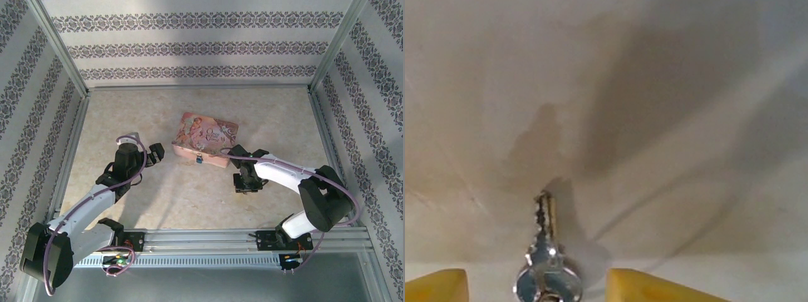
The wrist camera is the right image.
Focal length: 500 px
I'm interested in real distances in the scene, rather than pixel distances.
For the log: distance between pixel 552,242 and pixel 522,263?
0.3 inches
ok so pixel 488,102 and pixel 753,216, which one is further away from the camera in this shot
Pixel 753,216
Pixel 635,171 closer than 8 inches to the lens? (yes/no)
Yes
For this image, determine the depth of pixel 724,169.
3.9 inches
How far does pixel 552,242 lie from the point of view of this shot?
3.9 inches
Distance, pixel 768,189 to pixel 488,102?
2.2 inches
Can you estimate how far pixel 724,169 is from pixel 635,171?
0.7 inches
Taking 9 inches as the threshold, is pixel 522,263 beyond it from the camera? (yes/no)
No
